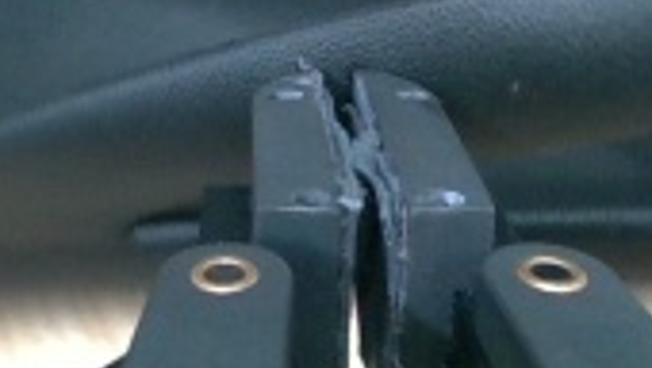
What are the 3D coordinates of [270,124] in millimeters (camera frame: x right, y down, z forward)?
(-6, -7, 91)

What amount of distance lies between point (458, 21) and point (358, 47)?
13 millimetres

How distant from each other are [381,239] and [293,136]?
15mm

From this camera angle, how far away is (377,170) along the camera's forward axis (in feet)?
0.279

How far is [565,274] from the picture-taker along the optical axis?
7.4cm

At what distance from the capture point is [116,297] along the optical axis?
15.2 cm

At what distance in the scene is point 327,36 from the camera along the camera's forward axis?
10.4 centimetres

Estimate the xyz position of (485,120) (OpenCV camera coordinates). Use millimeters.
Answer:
(19, -8, 103)

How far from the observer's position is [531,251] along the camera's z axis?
2.99 inches

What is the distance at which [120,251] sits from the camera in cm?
14.2

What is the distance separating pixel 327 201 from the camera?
0.253 feet

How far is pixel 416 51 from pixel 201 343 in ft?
0.169

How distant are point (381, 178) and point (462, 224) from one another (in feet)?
0.035

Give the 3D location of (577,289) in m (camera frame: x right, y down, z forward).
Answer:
(0.021, 0.008, 0.071)

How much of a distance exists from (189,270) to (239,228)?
0.013 m

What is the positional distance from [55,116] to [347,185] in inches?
2.34

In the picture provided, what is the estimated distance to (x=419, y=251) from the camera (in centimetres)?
7.7

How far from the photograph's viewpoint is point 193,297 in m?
0.068
